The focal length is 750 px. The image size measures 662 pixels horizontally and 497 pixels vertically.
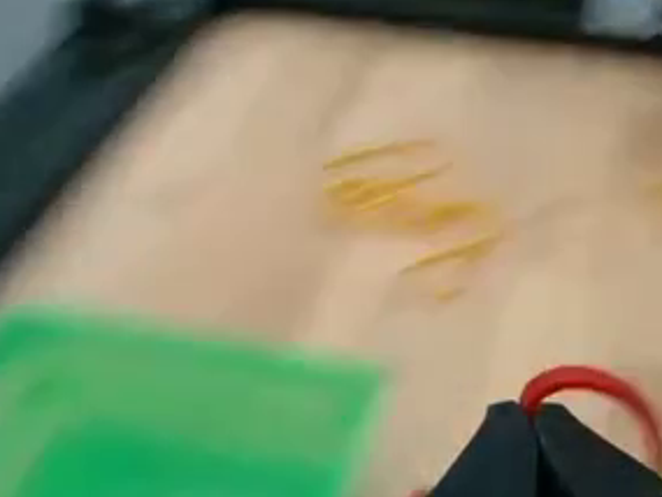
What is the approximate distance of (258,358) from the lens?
0.912ft

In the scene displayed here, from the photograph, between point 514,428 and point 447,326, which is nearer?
point 514,428

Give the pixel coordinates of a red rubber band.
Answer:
(605, 389)

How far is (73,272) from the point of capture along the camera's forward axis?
404 mm

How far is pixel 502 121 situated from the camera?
47.6 centimetres

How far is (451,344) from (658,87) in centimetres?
27.0

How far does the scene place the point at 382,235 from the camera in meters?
0.406

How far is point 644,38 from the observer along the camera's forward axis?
1.698ft

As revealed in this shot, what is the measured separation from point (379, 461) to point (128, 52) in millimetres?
349

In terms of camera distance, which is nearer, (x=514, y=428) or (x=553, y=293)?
(x=514, y=428)

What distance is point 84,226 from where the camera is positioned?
16.96 inches

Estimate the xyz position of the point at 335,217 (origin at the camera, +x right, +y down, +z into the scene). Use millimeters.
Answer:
(4, -16, 421)

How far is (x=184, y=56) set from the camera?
55.7 centimetres

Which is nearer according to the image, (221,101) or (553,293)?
(553,293)

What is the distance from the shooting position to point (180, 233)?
420 millimetres

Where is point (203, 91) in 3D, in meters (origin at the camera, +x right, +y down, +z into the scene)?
(-0.080, -0.101, 0.523)

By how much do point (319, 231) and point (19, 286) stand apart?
0.489ft

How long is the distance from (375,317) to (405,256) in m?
0.044
